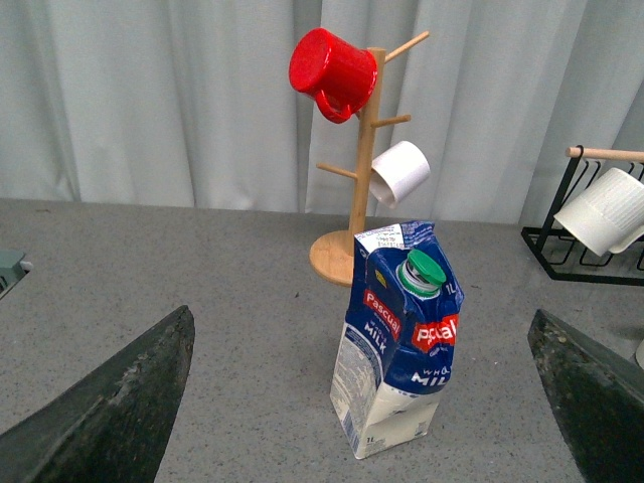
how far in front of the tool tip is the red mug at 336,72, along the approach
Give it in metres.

0.35 metres

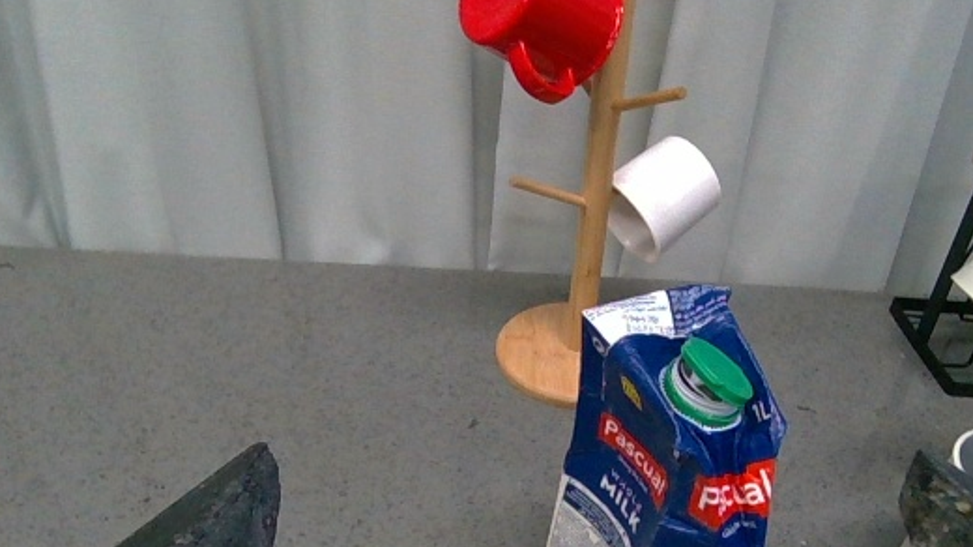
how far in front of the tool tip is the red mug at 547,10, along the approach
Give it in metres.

0.35 metres

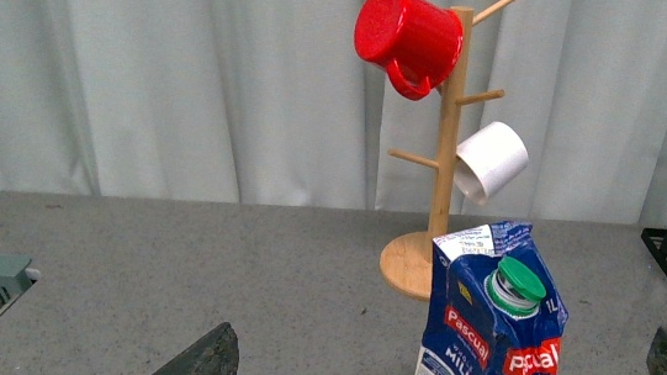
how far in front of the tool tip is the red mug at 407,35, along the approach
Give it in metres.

0.34 metres

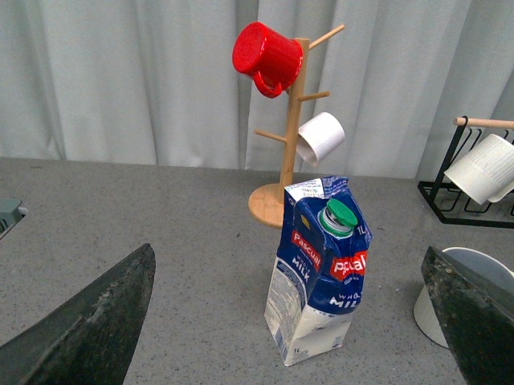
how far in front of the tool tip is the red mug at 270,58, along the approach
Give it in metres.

0.35 metres

